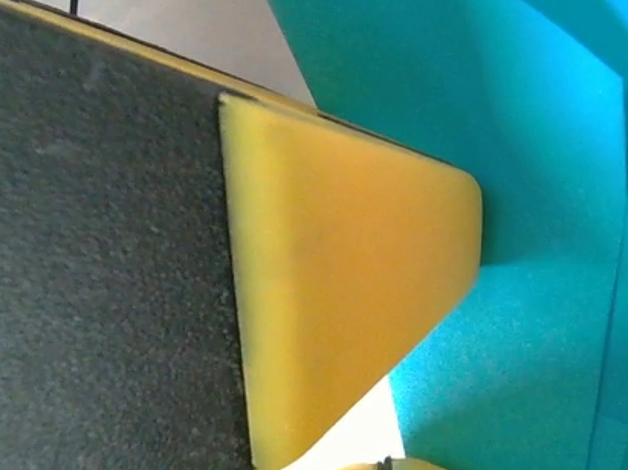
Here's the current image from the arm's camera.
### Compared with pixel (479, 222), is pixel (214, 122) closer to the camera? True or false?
True.

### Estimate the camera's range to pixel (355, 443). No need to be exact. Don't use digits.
Ten centimetres.

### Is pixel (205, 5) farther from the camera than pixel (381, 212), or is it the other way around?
Pixel (205, 5).

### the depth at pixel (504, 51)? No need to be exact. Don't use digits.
Eight centimetres.

